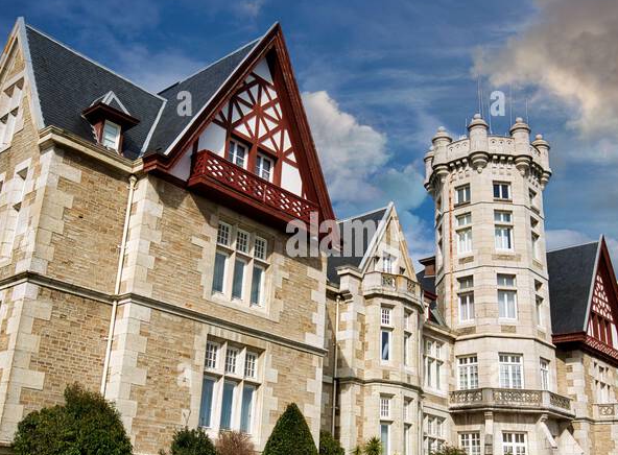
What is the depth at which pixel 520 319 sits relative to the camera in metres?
40.8

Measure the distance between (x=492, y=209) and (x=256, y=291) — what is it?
2043 centimetres

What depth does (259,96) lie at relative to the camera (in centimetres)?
2952

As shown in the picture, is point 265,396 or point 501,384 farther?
point 501,384

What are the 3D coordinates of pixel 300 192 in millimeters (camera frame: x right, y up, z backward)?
(-341, 1421, -30215)

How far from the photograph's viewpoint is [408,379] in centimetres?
3452

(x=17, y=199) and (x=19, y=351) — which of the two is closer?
(x=19, y=351)

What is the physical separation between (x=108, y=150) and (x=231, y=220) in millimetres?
5244

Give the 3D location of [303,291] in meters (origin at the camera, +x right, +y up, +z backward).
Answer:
(-0.22, -2.71, -29.47)

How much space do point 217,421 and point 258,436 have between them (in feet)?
5.90

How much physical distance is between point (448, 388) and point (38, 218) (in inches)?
1015

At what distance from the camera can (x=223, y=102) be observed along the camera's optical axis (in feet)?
90.6

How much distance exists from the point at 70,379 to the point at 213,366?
5.23 meters

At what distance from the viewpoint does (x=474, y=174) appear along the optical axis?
44.4 meters

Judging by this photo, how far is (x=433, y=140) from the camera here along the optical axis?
4737 cm

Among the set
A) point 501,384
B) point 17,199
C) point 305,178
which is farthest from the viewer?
point 501,384

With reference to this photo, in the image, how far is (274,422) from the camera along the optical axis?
85.7ft

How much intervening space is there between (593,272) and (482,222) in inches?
386

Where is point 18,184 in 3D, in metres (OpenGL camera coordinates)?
(-9.82, 1.40, -24.76)

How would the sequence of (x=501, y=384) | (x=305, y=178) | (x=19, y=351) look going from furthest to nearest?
(x=501, y=384), (x=305, y=178), (x=19, y=351)

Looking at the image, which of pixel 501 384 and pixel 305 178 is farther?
pixel 501 384

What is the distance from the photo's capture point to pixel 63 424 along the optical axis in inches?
764

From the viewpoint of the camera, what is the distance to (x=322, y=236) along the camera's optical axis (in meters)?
30.6
